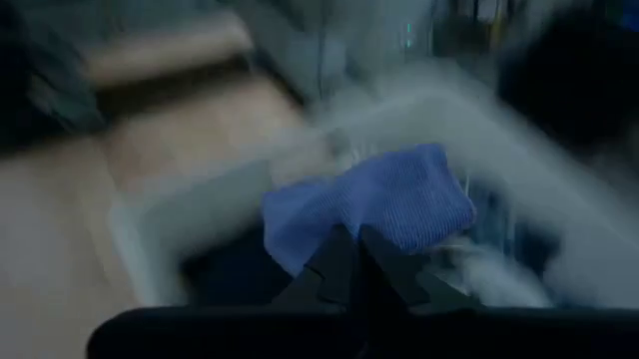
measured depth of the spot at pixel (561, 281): 0.286 m.
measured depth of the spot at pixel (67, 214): 0.408 m.
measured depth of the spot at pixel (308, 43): 1.807 m.
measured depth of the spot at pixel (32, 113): 0.421 m.
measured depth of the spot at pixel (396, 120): 0.310 m.
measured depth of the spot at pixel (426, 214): 0.117 m.
